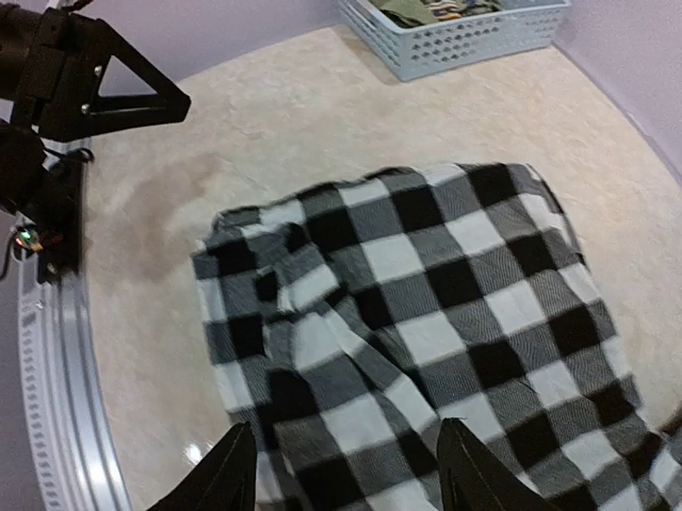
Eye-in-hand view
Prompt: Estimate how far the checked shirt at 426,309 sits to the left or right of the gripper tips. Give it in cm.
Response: About 6.8 centimeters to the right.

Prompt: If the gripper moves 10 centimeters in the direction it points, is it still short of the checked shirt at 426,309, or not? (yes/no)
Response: yes

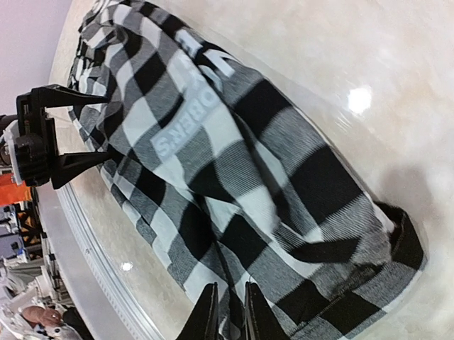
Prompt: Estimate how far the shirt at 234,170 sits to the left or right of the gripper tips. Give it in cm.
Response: About 0.3 centimeters to the right.

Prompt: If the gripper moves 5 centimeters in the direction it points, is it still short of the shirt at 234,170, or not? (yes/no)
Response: yes

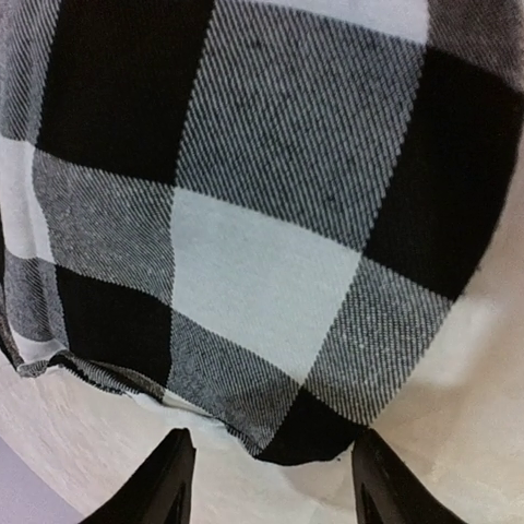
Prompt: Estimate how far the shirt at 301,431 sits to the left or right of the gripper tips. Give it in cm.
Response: About 0.8 centimeters to the right.

